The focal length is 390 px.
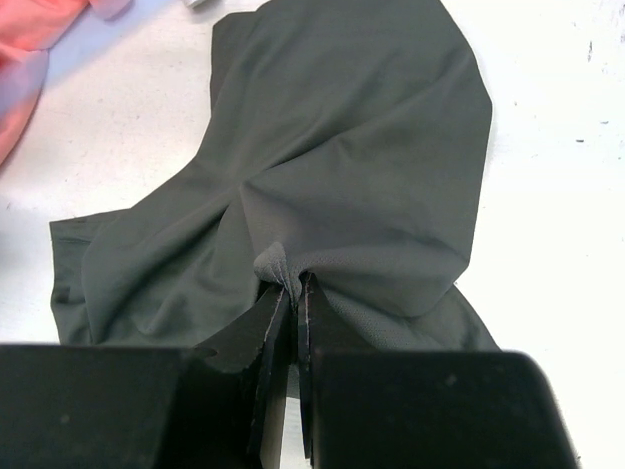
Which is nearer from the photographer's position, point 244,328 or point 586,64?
point 244,328

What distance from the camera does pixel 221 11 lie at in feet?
1.103

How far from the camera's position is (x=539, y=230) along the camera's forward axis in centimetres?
27.2

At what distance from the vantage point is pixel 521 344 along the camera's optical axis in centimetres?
26.3

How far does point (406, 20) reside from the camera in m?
0.283

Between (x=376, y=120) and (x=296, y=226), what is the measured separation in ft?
0.310

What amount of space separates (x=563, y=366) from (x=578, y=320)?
3.2cm

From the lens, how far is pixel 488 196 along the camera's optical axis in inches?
11.06

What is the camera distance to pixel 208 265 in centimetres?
27.1

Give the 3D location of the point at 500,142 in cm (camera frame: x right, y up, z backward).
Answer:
(13.8, 6.7, -28.5)

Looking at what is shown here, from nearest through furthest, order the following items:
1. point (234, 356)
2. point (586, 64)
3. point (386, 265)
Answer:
point (234, 356), point (386, 265), point (586, 64)

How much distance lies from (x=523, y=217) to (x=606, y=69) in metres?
0.125

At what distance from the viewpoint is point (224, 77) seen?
0.998ft

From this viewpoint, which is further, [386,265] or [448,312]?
[448,312]

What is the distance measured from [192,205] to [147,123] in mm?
102

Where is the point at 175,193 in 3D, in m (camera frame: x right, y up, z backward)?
(-0.102, 0.031, -0.292)

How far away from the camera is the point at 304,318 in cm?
10.4

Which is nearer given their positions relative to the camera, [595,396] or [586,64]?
[595,396]

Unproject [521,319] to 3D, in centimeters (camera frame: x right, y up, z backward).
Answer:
(14.3, -5.8, -26.5)

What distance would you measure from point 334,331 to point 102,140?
324 mm

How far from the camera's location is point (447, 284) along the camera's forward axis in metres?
0.254

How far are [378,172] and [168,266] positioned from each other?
164 mm

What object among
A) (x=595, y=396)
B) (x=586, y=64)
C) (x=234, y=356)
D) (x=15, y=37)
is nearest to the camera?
(x=234, y=356)
